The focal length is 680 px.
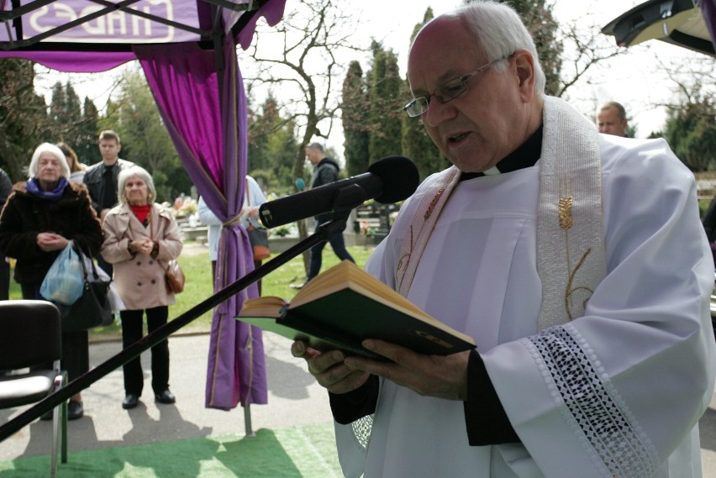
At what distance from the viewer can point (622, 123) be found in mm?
5305

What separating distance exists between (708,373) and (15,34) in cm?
455

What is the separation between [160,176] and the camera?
4103cm

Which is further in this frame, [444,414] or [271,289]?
[271,289]

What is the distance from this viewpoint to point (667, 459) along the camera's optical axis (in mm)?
1502

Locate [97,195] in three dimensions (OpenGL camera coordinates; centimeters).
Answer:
(-250, 42, -652)

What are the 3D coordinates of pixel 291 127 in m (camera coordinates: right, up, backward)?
(-1.28, 2.15, -13.07)

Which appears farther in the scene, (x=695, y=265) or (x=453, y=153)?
(x=453, y=153)

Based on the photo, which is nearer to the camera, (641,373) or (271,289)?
(641,373)

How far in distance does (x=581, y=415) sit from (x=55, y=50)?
4583 mm

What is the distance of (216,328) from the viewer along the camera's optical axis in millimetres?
4477

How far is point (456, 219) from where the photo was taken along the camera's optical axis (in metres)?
1.80

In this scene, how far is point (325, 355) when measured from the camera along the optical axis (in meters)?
1.51

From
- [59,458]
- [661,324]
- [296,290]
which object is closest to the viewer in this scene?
[661,324]

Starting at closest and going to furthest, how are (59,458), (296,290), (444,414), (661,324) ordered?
1. (661,324)
2. (444,414)
3. (59,458)
4. (296,290)

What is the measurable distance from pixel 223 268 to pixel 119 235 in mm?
1184

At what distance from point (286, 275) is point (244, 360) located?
779cm

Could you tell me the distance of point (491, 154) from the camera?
169 centimetres

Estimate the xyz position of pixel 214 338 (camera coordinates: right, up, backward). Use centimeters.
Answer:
(-94, -66, -446)

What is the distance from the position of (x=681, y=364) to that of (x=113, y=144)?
5.98 m

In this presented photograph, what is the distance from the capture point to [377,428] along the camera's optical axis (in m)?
1.77

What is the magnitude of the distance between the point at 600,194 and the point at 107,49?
4.16 meters

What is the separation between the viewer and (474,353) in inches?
55.9
